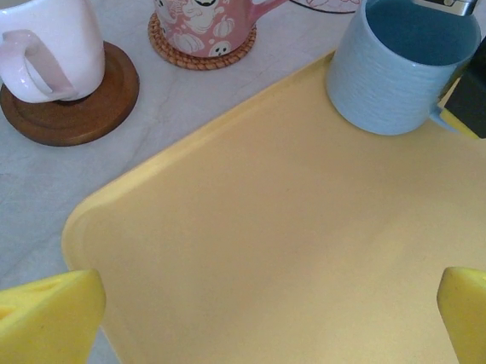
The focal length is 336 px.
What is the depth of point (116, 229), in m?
0.24
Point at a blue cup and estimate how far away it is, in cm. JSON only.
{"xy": [392, 74], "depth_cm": 22.7}
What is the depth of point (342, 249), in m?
0.25
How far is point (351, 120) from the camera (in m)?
0.28
